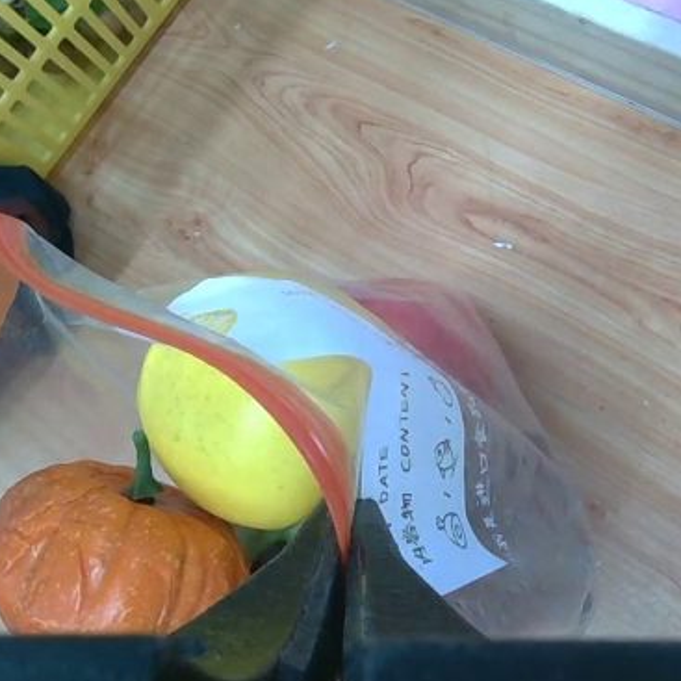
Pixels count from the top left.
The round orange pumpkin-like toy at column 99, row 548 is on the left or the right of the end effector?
Going by the photo, left.
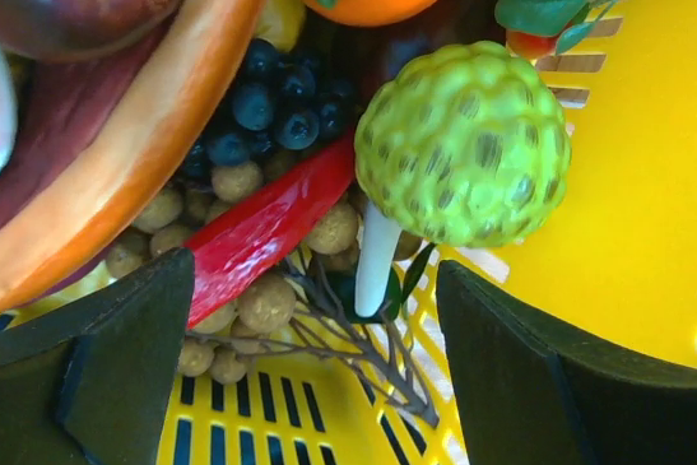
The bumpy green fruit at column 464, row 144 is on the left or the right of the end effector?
Going by the photo, right.
